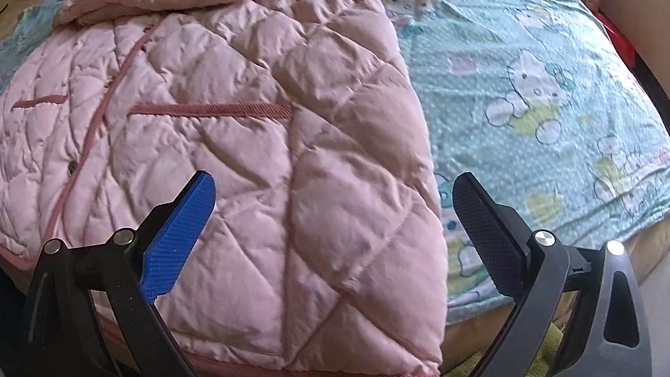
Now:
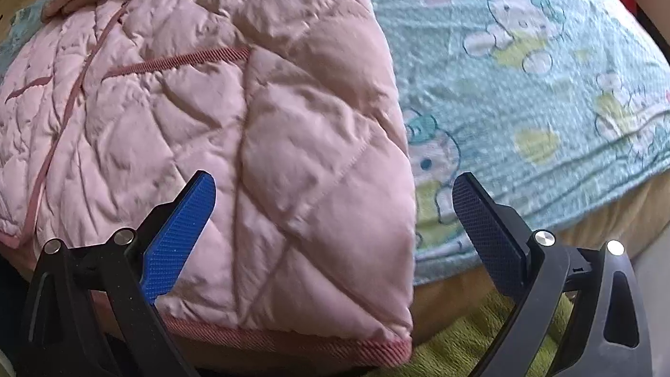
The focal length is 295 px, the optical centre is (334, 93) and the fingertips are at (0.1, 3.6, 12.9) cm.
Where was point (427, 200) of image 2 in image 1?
[451, 257]
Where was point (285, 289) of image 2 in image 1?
[339, 337]
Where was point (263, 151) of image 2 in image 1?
[316, 216]
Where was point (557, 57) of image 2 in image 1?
[565, 125]
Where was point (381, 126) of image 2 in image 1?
[420, 195]
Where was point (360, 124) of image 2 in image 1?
[404, 194]
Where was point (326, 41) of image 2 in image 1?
[373, 111]
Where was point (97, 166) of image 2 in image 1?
[129, 209]
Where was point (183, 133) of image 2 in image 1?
[229, 188]
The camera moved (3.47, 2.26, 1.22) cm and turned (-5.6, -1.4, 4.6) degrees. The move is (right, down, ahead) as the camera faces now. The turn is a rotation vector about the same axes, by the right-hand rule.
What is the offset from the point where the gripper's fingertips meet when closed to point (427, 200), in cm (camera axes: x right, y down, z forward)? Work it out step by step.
Same point in image 1: (451, 257)
Lens distortion: too large to triangulate
Estimated depth ≈ 15.2 cm
Right of the camera ≈ 5.2 cm
Down from the camera ≈ 6.0 cm
Offset = (right, down, depth) − fingertips = (5.2, 6.0, 15.2) − (0.1, 3.6, 12.9) = (5.1, 2.4, 2.3) cm
Between the fingers? no
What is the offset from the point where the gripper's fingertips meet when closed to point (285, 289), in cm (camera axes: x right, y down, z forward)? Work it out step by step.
Same point in image 1: (339, 337)
Lens distortion: too large to triangulate
Estimated depth ≈ 10.6 cm
Right of the camera ≈ -2.1 cm
Down from the camera ≈ 8.5 cm
Offset = (right, down, depth) − fingertips = (-2.1, 8.5, 10.6) − (0.1, 3.6, 12.9) = (-2.2, 4.9, -2.3) cm
Between the fingers? no
